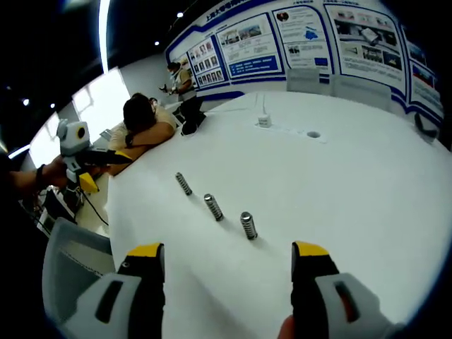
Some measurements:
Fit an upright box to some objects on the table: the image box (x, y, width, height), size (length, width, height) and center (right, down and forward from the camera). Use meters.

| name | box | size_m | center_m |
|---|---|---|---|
| metal spring | [240, 212, 18, 28] | [0.015, 0.012, 0.058] | [0.031, 0.079, 0.187] |
| metal spring | [204, 194, 19, 27] | [0.013, 0.010, 0.056] | [-0.017, 0.064, 0.231] |

